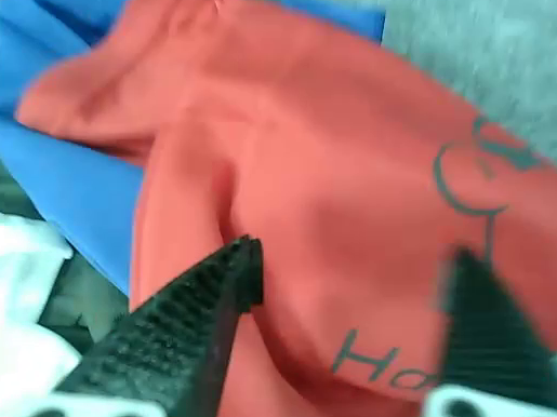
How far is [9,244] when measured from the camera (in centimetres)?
24.0

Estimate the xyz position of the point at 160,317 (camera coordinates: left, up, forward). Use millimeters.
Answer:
(24, -22, 102)

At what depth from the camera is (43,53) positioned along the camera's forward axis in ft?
0.764

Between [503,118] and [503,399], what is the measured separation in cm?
16.0

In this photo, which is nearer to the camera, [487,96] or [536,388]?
[536,388]

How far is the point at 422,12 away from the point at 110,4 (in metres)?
0.147

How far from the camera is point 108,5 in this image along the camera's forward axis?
0.769ft

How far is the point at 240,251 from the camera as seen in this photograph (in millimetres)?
128

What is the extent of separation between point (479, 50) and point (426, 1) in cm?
3.2

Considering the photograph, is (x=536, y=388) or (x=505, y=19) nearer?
(x=536, y=388)

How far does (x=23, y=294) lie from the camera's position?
24.1 cm

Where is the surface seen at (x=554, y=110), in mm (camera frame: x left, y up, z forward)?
(-118, 42, 207)

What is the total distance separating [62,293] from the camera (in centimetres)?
24.2

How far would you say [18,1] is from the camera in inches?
9.18

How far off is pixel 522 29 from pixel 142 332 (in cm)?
20.2

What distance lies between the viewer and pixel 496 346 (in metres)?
0.093

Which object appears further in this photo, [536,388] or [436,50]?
[436,50]

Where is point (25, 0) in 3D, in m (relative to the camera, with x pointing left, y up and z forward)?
(0.120, 0.099, 0.233)

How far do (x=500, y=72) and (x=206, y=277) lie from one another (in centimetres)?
16.6

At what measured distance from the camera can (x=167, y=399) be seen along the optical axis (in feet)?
0.270

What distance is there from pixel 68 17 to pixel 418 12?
0.165m
